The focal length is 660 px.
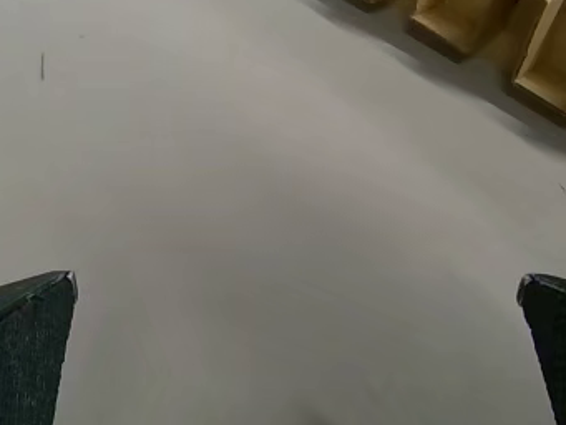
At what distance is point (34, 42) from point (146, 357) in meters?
0.126

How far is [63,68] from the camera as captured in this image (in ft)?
0.652

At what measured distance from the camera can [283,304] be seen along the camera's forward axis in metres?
0.143

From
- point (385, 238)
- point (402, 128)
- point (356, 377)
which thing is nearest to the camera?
point (356, 377)

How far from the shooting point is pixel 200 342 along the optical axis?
0.133 m

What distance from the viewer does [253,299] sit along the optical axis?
5.63 inches

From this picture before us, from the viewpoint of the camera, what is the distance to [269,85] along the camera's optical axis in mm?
209

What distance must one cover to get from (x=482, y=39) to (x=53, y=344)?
19.5 centimetres

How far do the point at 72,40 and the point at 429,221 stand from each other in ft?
0.415

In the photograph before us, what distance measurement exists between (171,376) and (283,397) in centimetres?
2.2

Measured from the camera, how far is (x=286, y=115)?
0.198m

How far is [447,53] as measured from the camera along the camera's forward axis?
9.30 inches

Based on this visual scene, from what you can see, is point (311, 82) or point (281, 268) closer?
point (281, 268)

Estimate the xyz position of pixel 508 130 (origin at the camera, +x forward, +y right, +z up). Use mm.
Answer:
(209, 69, 25)

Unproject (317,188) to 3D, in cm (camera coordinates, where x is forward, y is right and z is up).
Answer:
(17.4, 0.9, 0.6)

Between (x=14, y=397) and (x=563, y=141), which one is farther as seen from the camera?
(x=563, y=141)

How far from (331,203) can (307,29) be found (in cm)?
9.3

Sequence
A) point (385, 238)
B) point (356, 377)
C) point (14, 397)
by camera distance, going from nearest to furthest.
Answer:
1. point (14, 397)
2. point (356, 377)
3. point (385, 238)

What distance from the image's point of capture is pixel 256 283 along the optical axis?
0.481ft

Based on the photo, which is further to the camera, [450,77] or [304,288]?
[450,77]

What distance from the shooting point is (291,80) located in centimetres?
21.3

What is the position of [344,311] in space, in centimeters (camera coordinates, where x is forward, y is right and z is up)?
(14.3, 1.3, -2.2)
